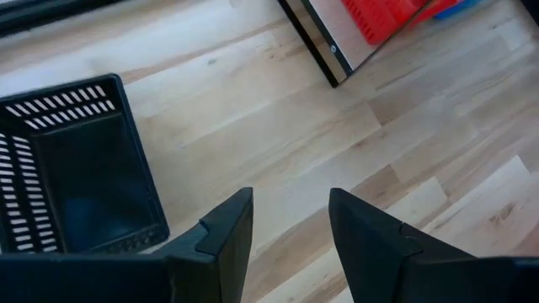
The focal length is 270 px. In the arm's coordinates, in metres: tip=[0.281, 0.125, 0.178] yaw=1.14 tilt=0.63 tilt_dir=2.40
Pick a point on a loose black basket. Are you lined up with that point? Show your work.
Loose black basket: pixel (76, 177)
Where the gripper would land, going straight down: (242, 214)
Offset right in the picture ≈ -0.165 m
Offset up in the picture ≈ 0.034 m
Picture right, in the arm's axes = (cos(yaw), sin(yaw)) = (cos(1.14), sin(1.14)) = (0.418, 0.909)
Picture up, in the arm's axes = (-sin(yaw), cos(yaw)) = (-0.909, 0.418)
Move = offset right × picture right + offset up × picture up = -0.165 × (0.418, 0.909) + 0.034 × (-0.909, 0.418) = (-0.100, -0.136) m
Target = tip + move = (0.281, 0.125) + (-0.100, -0.136) = (0.181, -0.011) m
Length of the move = √((-0.100)² + (-0.136)²) = 0.169 m
Lined up (within 0.02 m)? 0.169 ≥ 0.02, so no
